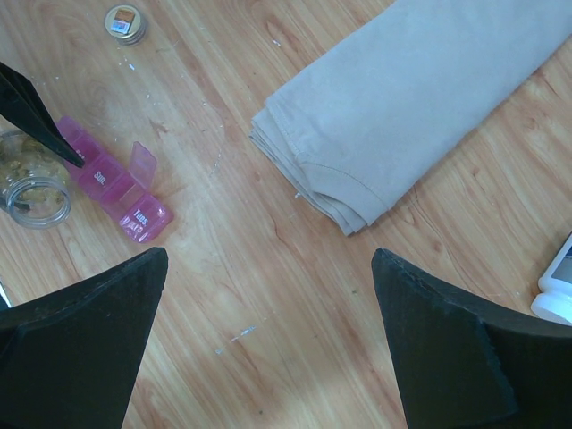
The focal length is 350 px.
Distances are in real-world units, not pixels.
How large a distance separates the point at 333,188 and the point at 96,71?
27.4 cm

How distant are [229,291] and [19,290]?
0.656 feet

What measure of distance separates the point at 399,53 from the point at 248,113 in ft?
0.510

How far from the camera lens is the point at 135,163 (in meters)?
0.305

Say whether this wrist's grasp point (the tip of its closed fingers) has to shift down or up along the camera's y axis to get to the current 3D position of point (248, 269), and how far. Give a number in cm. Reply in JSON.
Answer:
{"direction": "down", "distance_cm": 3.4}

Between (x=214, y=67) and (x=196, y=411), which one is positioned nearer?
(x=196, y=411)

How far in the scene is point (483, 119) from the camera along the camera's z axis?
0.330 metres

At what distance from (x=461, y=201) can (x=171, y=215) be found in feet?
0.905

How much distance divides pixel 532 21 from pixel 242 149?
0.308m

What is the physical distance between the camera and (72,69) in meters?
0.359

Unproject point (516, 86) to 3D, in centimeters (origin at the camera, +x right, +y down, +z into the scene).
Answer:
(22.5, -12.2, 33.3)

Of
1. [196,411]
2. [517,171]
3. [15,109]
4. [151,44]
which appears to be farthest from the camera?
[151,44]

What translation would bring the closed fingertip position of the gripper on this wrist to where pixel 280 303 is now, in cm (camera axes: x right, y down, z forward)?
(0.3, 6.4, 17.1)

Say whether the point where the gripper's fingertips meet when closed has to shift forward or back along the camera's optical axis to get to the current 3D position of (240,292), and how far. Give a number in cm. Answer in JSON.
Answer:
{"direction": "forward", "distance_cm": 17.3}

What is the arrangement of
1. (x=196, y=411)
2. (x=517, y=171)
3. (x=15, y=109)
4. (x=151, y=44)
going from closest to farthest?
(x=15, y=109) → (x=196, y=411) → (x=517, y=171) → (x=151, y=44)

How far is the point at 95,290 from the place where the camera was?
9.7cm

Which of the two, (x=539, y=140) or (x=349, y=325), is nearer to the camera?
(x=349, y=325)

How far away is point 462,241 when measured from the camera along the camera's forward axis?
1.068 feet

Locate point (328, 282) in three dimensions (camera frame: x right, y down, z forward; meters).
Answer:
(0.042, 0.065, 0.322)

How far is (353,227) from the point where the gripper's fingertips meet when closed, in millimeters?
178

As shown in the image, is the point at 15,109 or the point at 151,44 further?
the point at 151,44

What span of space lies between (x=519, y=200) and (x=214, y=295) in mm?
303

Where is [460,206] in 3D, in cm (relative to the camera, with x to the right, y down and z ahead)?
(16.9, -0.5, 33.0)

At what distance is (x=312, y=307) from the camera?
1.047 ft

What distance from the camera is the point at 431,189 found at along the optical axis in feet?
1.093

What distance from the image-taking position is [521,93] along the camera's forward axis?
34.6cm

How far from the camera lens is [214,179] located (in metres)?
0.339
